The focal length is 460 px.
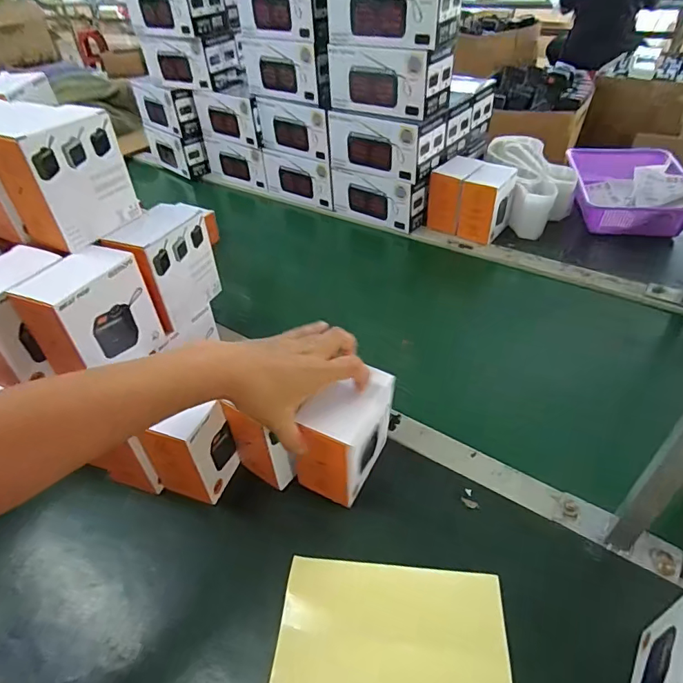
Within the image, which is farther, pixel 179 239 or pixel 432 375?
pixel 432 375

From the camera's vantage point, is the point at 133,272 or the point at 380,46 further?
the point at 380,46

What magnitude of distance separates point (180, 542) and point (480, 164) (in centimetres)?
76.7

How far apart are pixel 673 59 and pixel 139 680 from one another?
8.514 ft

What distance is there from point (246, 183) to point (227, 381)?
2.722ft

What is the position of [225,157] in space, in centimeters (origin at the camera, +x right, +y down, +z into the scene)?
(-26.9, -42.8, 107.0)

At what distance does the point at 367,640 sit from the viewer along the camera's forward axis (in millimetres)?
386

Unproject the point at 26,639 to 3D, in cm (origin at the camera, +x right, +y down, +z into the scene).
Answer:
(-25.7, 24.4, 37.6)

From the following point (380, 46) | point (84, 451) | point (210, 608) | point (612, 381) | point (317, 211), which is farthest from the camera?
point (317, 211)

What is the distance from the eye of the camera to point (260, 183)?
1054 mm

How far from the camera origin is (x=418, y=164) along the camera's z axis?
800mm

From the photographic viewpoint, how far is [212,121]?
102.2 centimetres

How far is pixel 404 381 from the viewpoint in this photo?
3.377 feet

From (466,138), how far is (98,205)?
70.1 cm

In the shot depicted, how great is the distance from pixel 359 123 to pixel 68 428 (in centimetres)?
72.1

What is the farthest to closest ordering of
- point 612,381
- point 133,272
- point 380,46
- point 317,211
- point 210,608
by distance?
point 317,211, point 612,381, point 380,46, point 133,272, point 210,608

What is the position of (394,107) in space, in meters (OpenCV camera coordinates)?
(0.091, -0.398, 0.781)

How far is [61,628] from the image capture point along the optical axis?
1.270 feet

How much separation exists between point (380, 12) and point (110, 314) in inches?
24.32

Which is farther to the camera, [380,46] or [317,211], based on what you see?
[317,211]

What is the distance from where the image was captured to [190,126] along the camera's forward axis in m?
1.06

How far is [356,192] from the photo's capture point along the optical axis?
91.0 cm

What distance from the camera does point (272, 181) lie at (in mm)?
1029
